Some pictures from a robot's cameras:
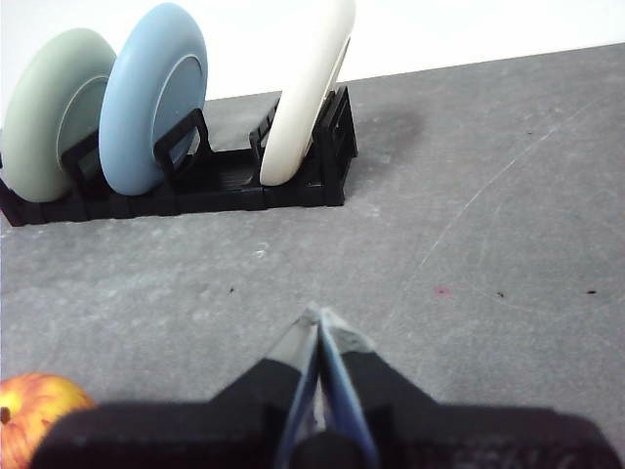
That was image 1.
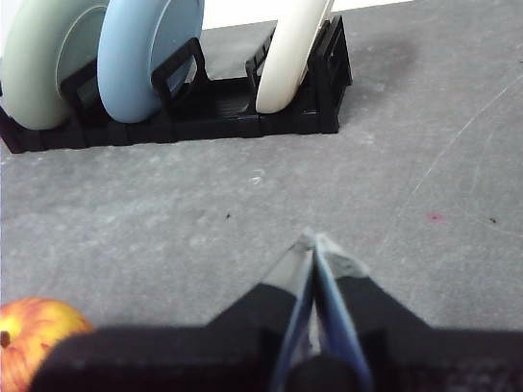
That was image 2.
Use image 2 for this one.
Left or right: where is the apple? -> Left
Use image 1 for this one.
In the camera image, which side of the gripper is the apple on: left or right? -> Left
